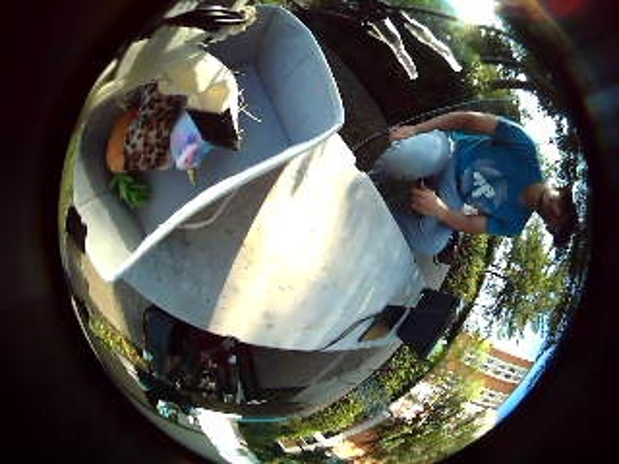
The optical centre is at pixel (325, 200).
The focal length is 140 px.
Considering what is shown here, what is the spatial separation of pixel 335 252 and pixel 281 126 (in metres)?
0.32

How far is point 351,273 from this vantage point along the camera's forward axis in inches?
16.62

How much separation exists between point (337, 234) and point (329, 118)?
0.905 ft

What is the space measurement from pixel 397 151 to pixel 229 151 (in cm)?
49.8

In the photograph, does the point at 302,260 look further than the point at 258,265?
Yes

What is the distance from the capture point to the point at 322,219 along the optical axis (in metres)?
0.34

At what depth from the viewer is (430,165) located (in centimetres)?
42.4

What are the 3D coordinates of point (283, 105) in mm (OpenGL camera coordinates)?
(-66, 180, -203)

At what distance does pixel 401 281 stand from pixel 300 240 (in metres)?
0.60

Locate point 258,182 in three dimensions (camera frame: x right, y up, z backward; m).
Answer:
(-0.121, 0.056, -0.254)

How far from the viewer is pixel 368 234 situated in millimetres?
433

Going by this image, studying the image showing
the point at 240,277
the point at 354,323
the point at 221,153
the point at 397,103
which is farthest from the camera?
the point at 397,103

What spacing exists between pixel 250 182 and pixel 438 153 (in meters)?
0.59

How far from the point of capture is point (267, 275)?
0.29 meters

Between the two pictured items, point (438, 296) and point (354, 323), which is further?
point (438, 296)

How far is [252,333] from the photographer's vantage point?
0.976ft

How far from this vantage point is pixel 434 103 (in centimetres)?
75.7

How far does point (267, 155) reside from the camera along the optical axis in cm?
24.3

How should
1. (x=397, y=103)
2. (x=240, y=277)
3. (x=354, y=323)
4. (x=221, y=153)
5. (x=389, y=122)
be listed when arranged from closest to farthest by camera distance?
(x=221, y=153), (x=240, y=277), (x=354, y=323), (x=397, y=103), (x=389, y=122)

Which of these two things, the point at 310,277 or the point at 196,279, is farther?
the point at 310,277

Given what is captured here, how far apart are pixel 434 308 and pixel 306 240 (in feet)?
3.44

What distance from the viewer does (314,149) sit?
30.2 cm

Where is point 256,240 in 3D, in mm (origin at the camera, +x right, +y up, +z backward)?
(-131, -54, -269)
